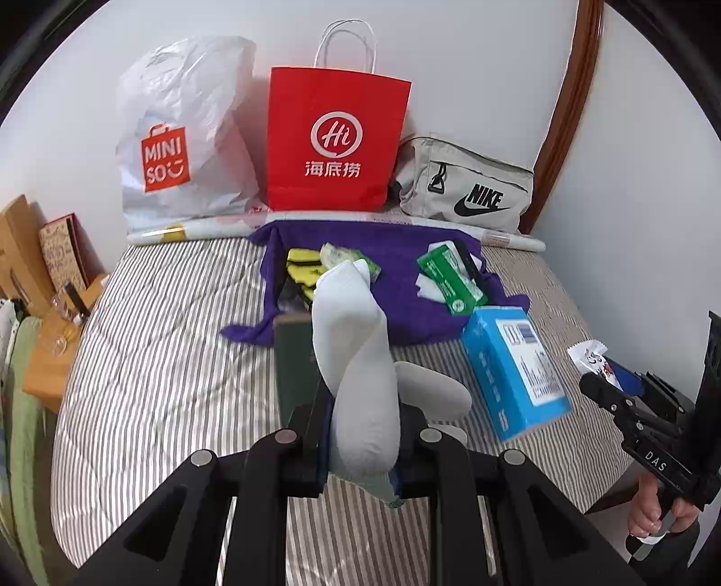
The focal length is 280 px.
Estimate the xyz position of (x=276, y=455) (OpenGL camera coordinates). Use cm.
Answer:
(-2.2, -4.0, -6.8)

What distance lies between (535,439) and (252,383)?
0.340 meters

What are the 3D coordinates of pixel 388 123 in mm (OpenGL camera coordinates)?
(54, 319, -387)

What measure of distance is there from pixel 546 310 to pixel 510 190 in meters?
0.269

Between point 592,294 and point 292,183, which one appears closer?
point 292,183

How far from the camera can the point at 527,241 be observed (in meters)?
0.549

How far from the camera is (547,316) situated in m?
0.426

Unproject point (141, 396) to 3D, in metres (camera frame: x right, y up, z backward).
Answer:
(-0.234, -0.091, -0.226)

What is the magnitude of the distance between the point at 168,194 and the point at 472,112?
0.646 meters

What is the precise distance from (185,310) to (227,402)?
0.145 meters

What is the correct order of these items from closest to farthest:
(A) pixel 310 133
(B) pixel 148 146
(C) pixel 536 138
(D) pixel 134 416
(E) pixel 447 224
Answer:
(D) pixel 134 416 → (B) pixel 148 146 → (A) pixel 310 133 → (E) pixel 447 224 → (C) pixel 536 138

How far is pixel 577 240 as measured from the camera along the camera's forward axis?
556mm

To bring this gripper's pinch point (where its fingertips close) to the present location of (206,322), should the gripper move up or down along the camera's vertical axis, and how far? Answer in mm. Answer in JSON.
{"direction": "up", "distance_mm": 24}

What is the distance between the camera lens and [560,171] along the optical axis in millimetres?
555

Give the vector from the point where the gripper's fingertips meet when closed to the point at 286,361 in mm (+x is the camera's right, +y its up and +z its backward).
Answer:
(-57, -5, -92)

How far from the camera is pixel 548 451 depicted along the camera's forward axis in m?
0.255

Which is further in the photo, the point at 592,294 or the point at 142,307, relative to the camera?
the point at 592,294

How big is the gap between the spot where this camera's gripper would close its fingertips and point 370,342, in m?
0.036

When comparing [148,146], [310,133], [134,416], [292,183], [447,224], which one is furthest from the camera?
[447,224]

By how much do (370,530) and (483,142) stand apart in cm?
77.7

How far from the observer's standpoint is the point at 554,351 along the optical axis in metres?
0.371

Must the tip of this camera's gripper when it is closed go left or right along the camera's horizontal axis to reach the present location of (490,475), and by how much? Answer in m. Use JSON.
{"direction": "right", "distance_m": 0.039}

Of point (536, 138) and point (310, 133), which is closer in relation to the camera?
point (310, 133)

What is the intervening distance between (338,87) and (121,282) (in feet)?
1.482

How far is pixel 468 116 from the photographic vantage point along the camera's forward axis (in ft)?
1.599

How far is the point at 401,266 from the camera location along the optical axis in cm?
42.3

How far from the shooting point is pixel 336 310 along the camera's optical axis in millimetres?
106
